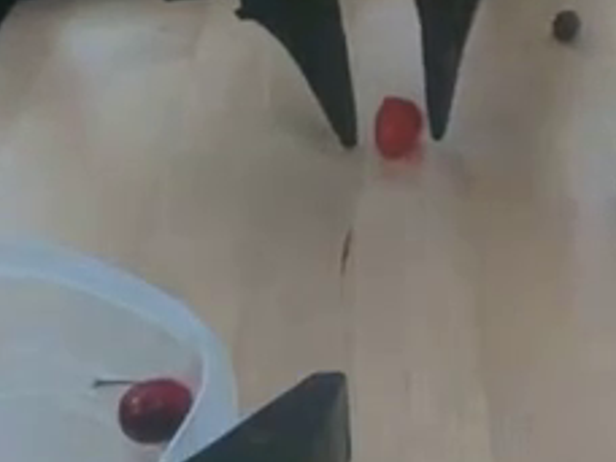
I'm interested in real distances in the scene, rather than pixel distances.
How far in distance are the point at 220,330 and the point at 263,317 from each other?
1.8 centimetres

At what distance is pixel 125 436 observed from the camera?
1.043 feet

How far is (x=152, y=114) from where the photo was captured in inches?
19.76

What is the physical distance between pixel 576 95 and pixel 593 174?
6.5 cm

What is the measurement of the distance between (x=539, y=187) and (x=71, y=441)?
21.7 cm

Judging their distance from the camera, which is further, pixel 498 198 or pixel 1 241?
pixel 1 241

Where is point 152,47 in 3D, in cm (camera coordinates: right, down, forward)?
(-9.1, -11.0, 56.4)

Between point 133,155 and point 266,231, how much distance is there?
0.107 m

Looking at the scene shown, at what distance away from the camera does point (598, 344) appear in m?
0.310

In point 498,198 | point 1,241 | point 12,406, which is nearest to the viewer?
point 12,406

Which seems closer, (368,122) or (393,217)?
(393,217)

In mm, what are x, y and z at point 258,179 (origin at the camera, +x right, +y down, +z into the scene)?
(-22, -24, 434)

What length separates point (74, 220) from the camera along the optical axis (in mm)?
439

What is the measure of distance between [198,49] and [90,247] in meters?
0.177

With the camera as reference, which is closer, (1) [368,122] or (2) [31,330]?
(2) [31,330]

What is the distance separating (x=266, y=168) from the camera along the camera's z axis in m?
0.439

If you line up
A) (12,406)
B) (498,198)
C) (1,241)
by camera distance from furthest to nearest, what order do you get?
1. (1,241)
2. (498,198)
3. (12,406)

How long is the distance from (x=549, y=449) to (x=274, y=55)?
0.315m

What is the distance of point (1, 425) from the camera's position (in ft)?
1.113

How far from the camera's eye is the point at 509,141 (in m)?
0.417

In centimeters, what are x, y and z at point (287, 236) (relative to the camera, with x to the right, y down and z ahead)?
(-0.7, 0.3, 39.6)

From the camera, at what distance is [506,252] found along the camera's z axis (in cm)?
35.8

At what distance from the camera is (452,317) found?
337mm
